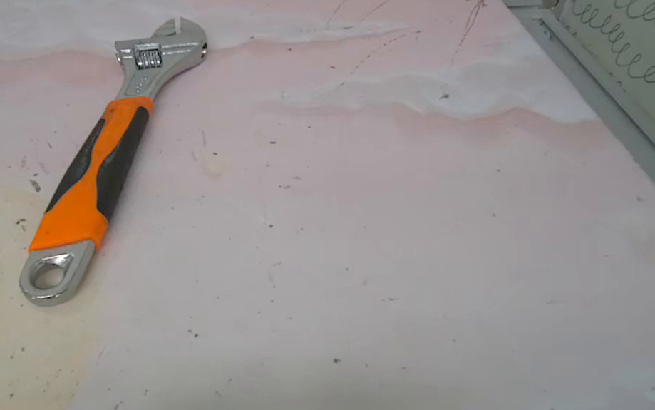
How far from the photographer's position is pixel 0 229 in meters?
0.194

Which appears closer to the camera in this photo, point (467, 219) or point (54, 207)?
point (54, 207)

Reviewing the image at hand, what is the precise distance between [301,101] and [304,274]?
0.374 ft

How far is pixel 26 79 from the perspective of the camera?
0.870 ft

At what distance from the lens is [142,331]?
0.582 feet

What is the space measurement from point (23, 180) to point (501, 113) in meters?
0.263

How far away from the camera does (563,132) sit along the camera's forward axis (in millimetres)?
299

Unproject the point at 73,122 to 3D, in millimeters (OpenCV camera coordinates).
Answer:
(-142, -44, 246)

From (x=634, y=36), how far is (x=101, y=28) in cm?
37.5

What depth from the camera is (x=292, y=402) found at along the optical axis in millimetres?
172

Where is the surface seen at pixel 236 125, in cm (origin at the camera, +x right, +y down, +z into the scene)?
(-5.2, -4.1, 26.3)

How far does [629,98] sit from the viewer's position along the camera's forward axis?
398mm

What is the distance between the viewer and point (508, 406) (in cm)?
18.7

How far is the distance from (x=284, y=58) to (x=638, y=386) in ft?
0.767

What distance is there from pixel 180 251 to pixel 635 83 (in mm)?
354

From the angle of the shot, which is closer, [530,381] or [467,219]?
[530,381]

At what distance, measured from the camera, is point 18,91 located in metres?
0.256

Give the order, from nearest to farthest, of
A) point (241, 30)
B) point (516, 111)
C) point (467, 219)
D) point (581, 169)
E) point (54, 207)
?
1. point (54, 207)
2. point (467, 219)
3. point (581, 169)
4. point (516, 111)
5. point (241, 30)

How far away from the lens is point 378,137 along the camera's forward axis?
0.896ft

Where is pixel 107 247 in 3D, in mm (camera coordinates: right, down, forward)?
(-98, 18, 198)

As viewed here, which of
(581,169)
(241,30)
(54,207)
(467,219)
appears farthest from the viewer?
(241,30)

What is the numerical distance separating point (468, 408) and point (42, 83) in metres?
0.273

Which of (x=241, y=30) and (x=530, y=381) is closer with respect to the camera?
(x=530, y=381)
